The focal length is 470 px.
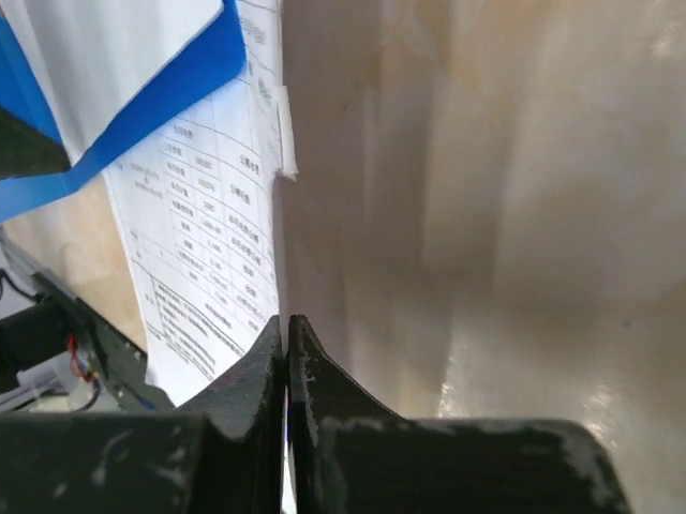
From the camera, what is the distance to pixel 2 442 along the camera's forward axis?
0.099 feet

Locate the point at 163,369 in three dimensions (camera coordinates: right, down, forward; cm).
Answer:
(-12.8, 8.0, 31.8)

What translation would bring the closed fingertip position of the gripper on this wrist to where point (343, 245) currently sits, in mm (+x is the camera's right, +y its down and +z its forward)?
(17, -25, -2)

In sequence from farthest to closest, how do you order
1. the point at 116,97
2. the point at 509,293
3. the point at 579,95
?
the point at 116,97
the point at 509,293
the point at 579,95

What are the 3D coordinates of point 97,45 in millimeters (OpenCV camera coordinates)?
(-112, -96, 200)

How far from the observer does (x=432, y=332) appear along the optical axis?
0.441ft

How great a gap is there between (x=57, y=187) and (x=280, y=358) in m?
0.290

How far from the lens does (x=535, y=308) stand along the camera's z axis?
0.109m

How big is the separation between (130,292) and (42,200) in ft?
0.310

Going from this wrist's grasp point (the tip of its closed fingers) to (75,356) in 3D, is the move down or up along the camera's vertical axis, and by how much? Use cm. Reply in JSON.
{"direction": "down", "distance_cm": 9.2}

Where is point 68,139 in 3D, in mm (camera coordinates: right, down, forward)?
(-173, -74, 275)

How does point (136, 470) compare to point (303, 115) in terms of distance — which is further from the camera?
point (303, 115)

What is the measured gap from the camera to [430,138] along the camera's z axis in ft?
0.363

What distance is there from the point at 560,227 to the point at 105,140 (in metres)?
0.224

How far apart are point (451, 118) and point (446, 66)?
11 millimetres

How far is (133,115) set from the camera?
0.202 meters

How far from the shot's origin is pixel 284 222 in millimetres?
159

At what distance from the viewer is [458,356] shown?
0.131 m

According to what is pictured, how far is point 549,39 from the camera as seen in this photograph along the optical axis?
0.087 meters

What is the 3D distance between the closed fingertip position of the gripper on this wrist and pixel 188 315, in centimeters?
12.9

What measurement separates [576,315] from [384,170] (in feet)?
0.185

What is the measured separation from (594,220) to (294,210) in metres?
0.089

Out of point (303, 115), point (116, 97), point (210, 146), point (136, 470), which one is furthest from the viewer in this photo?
point (116, 97)

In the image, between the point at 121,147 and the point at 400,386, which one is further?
the point at 121,147

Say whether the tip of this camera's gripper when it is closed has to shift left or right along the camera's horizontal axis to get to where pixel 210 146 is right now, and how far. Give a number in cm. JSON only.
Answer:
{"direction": "left", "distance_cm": 3.3}

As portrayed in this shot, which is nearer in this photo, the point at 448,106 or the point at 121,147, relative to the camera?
the point at 448,106

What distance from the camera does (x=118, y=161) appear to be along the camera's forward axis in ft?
0.788
